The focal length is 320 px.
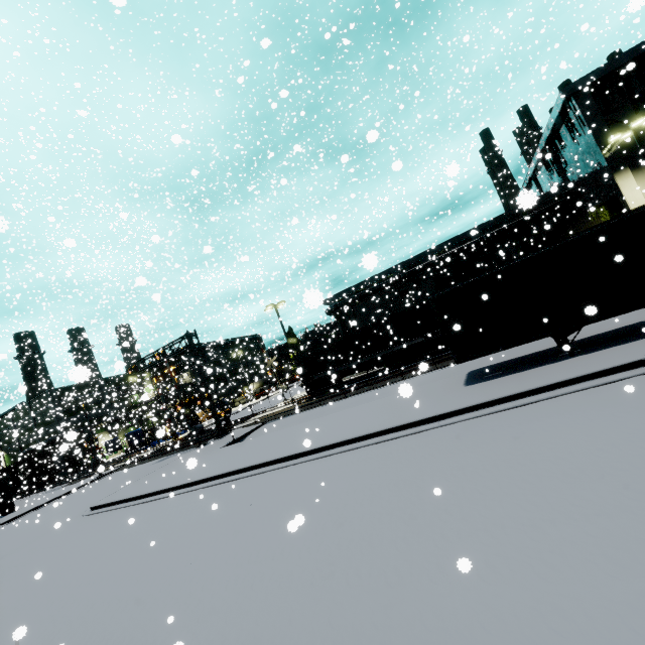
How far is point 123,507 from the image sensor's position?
15492mm

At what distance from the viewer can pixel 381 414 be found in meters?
12.9

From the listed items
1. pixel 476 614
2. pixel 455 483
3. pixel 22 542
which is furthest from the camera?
pixel 22 542

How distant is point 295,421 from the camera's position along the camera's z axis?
20734 mm

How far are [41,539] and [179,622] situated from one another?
1604cm

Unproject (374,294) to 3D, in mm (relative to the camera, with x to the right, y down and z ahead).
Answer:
(7081, -3781, 44000)

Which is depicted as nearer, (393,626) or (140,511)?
(393,626)

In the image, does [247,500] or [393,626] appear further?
[247,500]

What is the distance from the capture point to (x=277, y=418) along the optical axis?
79.0 ft

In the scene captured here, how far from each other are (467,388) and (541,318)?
11.2 feet

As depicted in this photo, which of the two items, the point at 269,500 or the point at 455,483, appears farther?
the point at 269,500

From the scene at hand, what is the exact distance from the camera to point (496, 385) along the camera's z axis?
35.5ft

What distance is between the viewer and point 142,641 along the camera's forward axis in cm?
524

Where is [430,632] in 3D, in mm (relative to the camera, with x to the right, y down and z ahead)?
(1183, 3384, 3521)

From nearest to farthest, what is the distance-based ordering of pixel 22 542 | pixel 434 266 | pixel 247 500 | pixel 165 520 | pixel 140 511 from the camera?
pixel 247 500 < pixel 165 520 < pixel 140 511 < pixel 22 542 < pixel 434 266

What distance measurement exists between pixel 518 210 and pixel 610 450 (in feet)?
122

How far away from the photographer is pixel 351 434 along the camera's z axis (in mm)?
11516

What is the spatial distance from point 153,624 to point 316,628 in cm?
342

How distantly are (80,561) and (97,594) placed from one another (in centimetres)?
384

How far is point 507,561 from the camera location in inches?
159

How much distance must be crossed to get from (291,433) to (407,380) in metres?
7.76

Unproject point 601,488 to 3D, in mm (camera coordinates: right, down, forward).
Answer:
(4050, 2410, 4688)

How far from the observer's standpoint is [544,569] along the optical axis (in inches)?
147
